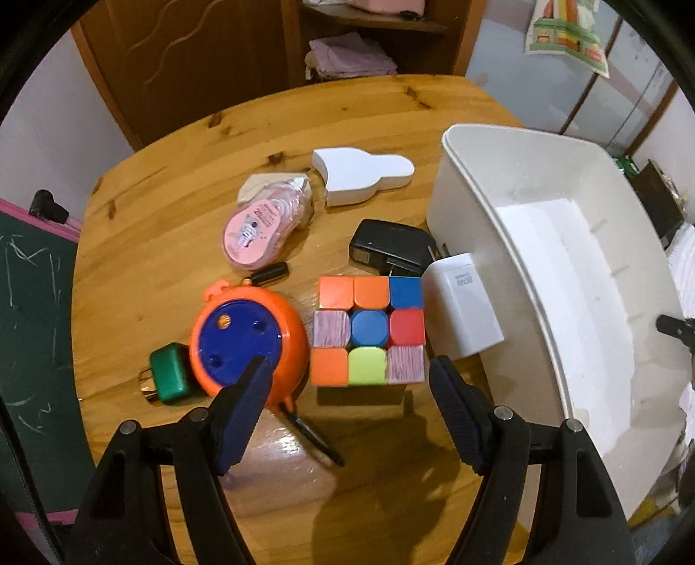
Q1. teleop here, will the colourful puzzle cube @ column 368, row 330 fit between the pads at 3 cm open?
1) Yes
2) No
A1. 2

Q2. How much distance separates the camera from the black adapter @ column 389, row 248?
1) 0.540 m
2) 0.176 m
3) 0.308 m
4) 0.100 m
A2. 2

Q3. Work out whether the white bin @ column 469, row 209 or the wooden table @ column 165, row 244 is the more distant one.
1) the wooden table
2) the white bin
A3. 1

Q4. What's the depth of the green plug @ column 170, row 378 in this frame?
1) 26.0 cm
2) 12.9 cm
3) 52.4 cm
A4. 2

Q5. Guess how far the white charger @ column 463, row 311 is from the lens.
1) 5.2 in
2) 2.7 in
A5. 1

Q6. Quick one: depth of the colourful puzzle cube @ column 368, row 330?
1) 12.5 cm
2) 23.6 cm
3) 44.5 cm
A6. 1

